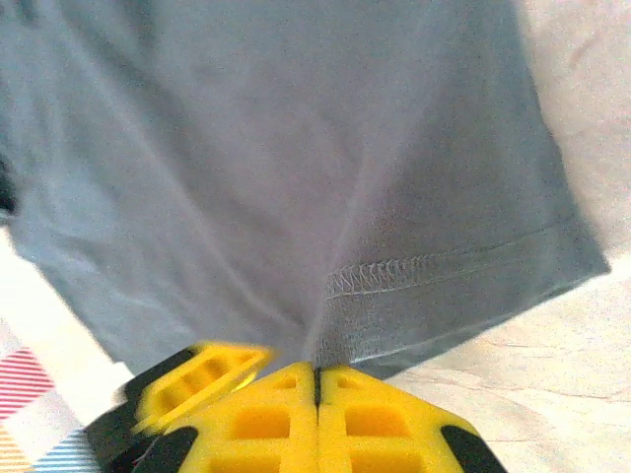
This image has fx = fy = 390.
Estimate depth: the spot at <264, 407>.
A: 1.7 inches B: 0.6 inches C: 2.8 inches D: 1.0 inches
C
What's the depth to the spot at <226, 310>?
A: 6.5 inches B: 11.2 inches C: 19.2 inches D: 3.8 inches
B
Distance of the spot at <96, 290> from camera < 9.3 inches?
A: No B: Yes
A
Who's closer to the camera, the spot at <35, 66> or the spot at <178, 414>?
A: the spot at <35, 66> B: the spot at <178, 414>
B
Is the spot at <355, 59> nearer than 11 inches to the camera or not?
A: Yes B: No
A
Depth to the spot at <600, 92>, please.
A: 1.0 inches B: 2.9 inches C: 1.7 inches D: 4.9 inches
D
